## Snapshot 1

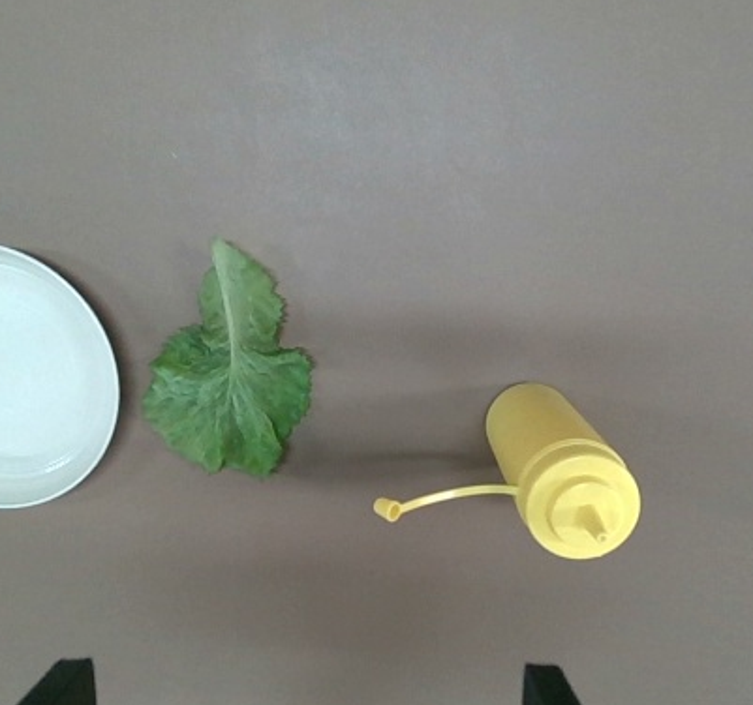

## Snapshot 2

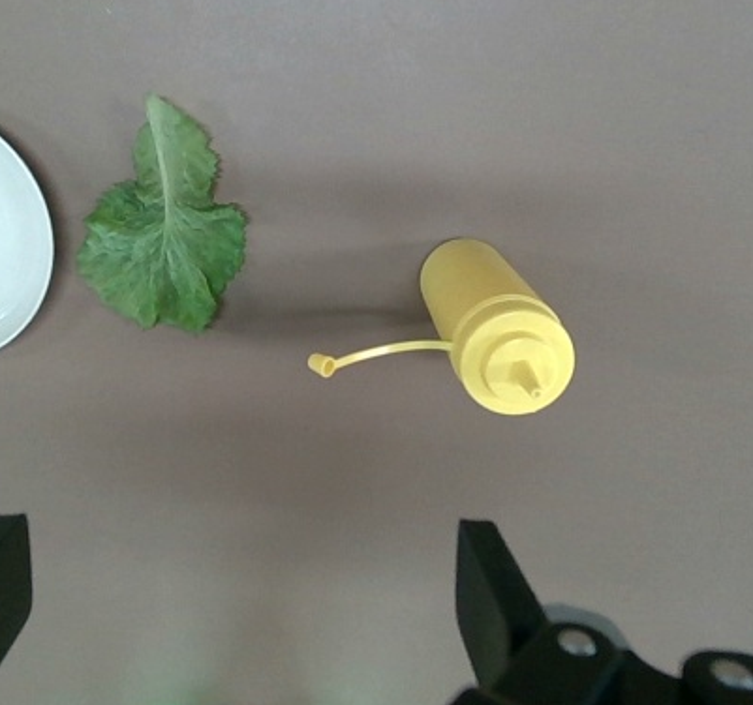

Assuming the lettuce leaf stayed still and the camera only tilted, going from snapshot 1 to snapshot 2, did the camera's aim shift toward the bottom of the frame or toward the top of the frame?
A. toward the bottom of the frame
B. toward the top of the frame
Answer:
A
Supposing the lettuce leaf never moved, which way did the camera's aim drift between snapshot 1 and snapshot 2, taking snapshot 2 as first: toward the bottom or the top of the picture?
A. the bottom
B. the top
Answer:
B
